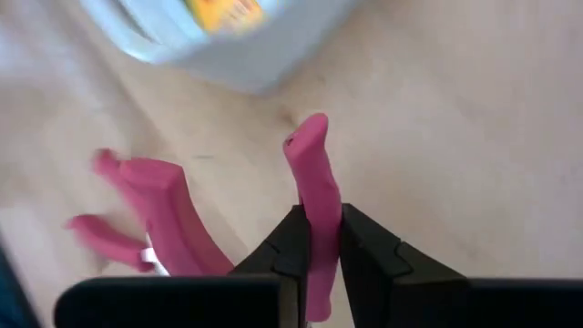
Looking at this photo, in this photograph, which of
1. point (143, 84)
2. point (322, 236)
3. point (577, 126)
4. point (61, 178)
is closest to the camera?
point (322, 236)

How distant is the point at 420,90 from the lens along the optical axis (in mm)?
157

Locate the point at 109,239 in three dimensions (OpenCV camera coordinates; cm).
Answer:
(-13.2, 5.3, 21.0)

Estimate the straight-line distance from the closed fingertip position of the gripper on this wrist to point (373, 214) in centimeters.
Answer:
6.2

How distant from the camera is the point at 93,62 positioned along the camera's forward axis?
0.244 metres

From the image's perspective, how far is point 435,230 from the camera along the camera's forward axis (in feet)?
0.491

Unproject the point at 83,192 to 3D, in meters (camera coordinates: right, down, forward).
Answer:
(-0.171, 0.022, 0.237)

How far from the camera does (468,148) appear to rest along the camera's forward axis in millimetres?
147

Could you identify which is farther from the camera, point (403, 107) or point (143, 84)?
point (143, 84)

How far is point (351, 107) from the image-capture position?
16.9 centimetres

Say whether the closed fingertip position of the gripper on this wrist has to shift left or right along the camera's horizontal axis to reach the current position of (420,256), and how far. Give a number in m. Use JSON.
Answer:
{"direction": "right", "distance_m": 0.018}

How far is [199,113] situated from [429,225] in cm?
16.1

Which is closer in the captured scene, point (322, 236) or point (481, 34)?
point (322, 236)

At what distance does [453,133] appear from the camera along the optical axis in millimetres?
150

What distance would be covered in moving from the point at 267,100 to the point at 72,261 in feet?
0.682

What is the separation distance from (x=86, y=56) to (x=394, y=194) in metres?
0.271

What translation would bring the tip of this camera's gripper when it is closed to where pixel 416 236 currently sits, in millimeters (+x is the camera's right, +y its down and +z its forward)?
(54, 19, 44)

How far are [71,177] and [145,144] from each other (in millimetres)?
83

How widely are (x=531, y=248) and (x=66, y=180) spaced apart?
323 mm

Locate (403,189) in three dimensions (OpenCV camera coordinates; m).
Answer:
(0.059, 0.013, 0.157)

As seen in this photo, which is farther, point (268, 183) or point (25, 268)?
point (25, 268)

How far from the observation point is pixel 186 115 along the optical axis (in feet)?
0.682

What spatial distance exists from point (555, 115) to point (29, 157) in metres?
0.385

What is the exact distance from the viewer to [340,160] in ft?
0.553

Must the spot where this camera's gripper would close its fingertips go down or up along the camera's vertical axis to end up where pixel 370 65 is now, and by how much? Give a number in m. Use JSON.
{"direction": "up", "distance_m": 0.076}

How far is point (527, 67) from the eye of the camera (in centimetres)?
14.1

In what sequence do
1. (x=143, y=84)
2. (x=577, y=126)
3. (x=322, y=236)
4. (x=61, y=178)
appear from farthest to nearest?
(x=61, y=178) > (x=143, y=84) > (x=577, y=126) > (x=322, y=236)
